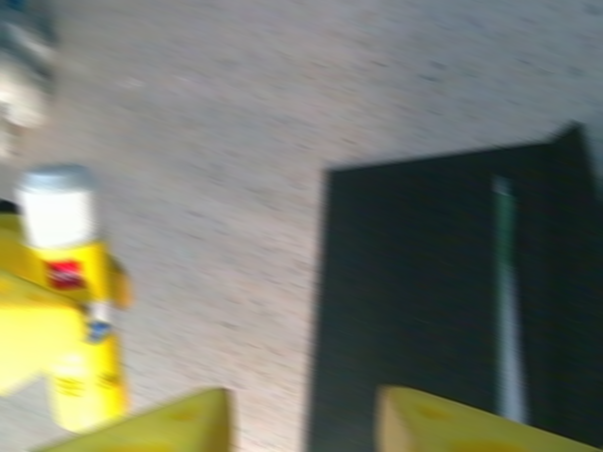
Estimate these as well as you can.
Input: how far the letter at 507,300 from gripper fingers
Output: ~17.1 centimeters
